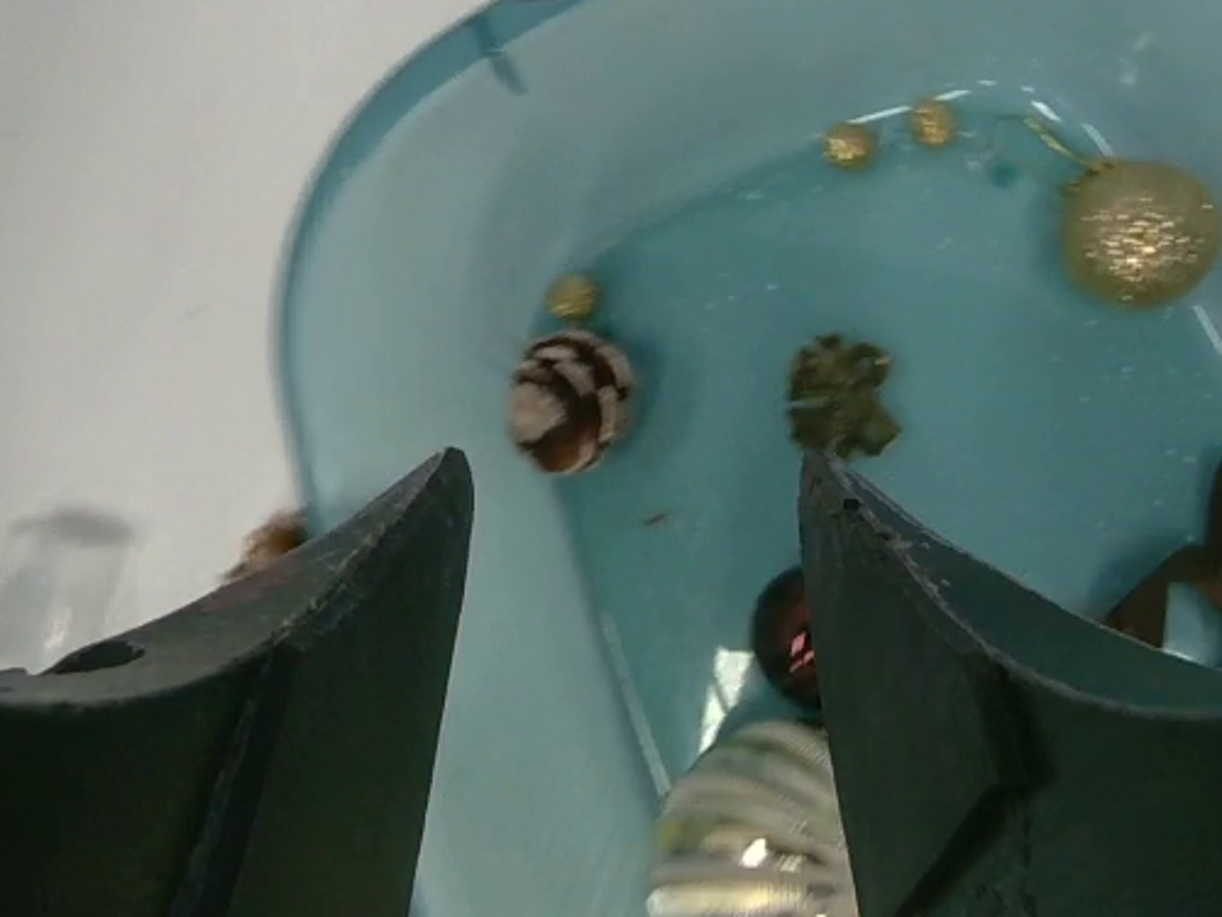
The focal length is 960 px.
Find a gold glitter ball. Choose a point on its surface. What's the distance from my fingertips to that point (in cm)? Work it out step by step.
Where the fingertips would meet: pixel (635, 473), depth: about 14.9 cm
Gold glitter ball: pixel (1145, 223), depth: about 23.3 cm
Forward = object depth - fingertip depth = 23.3 - 14.9 = 8.4 cm
Right of the fingertips: about 12.3 cm
Down from the fingertips: about -4.9 cm
Total distance = sqrt(forward^2 + right^2 + down^2) = sqrt(8.4^2 + 12.3^2 + (-4.9)^2) = 15.7 cm
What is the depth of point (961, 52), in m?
0.277
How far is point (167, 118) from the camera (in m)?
0.350
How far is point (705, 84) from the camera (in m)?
0.264
